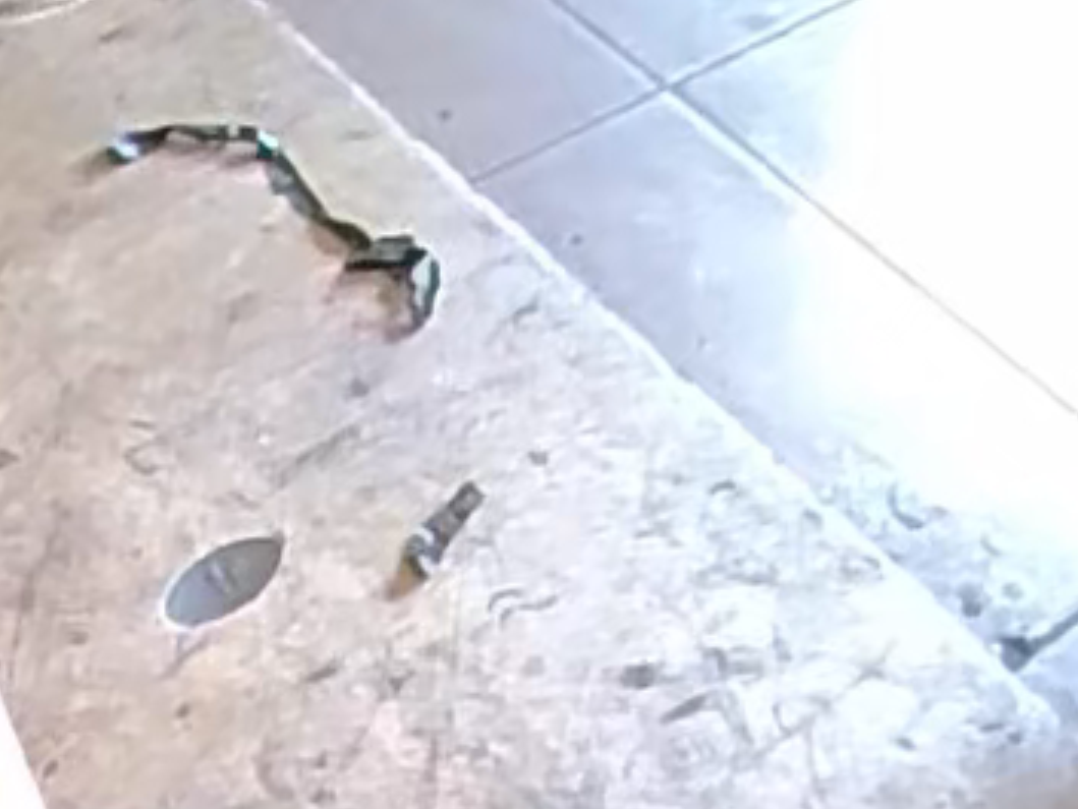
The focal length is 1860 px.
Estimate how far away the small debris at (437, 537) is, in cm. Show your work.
Opposite edges: (472, 481), (394, 594)
Real size ≈ 6.6 cm
Apparent size = sqrt((472 - 394)^2 + (594 - 481)^2) = 137 px
Depth = focal length * real size / apparent size = 1860 * 6.6 / 137 = 89.6 cm
